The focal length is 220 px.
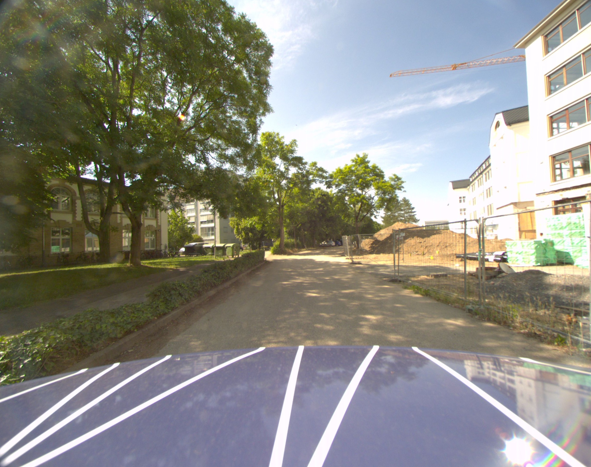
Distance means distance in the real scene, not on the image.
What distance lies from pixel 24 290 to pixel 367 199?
1061 inches

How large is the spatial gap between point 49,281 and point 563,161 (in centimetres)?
3621

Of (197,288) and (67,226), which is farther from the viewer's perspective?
(67,226)

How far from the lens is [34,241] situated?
36.7ft

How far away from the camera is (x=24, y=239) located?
904 cm

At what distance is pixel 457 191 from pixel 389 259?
70236 mm

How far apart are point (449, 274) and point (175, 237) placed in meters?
43.3

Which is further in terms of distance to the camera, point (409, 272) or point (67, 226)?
point (67, 226)

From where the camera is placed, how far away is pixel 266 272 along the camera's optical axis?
12382 mm

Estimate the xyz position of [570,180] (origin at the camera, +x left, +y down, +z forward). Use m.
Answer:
(-23.59, -4.50, 18.24)

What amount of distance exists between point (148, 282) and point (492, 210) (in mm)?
64463

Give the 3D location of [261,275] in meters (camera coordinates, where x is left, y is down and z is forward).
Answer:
(1.72, 2.13, 11.37)

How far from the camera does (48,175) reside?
4.86 m

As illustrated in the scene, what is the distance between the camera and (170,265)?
1552 cm

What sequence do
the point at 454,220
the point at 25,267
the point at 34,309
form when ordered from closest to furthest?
the point at 34,309
the point at 25,267
the point at 454,220

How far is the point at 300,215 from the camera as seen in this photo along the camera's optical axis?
2775cm

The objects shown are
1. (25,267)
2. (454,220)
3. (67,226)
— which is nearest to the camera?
(25,267)

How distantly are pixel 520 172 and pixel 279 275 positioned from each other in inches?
1526

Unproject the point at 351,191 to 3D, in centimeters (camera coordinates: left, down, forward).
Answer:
(-654, -485, 2526)

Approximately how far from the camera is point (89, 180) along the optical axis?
9430 mm

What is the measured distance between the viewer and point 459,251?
56.9ft

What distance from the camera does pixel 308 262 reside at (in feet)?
57.9

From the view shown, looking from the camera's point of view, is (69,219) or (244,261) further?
(69,219)
